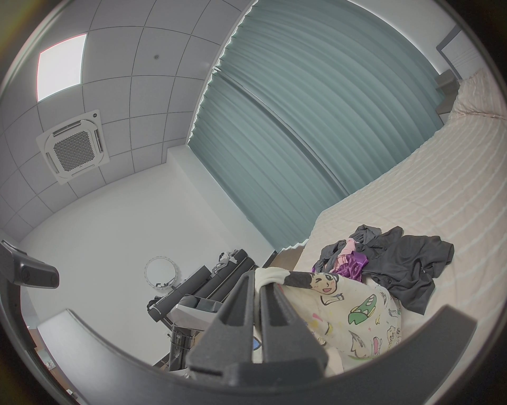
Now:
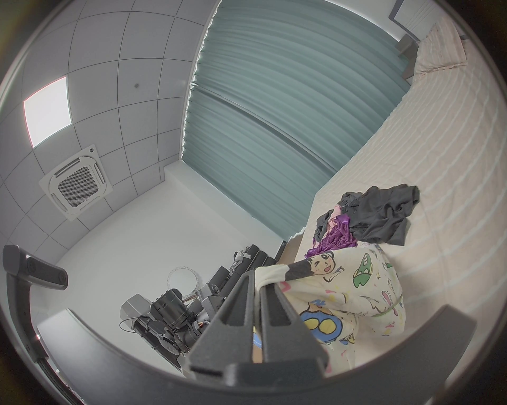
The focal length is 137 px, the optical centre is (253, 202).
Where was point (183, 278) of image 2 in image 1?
[161, 268]
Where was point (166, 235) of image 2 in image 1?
[154, 220]
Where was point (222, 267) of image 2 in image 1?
[204, 267]
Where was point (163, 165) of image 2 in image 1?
[167, 147]
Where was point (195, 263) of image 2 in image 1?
[177, 255]
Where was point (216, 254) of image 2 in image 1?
[201, 251]
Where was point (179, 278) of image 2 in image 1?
[157, 268]
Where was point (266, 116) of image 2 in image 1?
[286, 117]
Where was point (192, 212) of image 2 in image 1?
[186, 201]
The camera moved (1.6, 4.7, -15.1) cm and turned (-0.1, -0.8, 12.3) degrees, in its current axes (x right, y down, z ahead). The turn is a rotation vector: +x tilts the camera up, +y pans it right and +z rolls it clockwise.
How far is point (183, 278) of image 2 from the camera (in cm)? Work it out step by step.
In image 1: (161, 268)
Lens distortion: too large to triangulate
Estimated depth ≈ 185.9 cm
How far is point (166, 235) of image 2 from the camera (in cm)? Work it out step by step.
In image 1: (154, 220)
Lens distortion: too large to triangulate
Estimated depth ≈ 215.5 cm
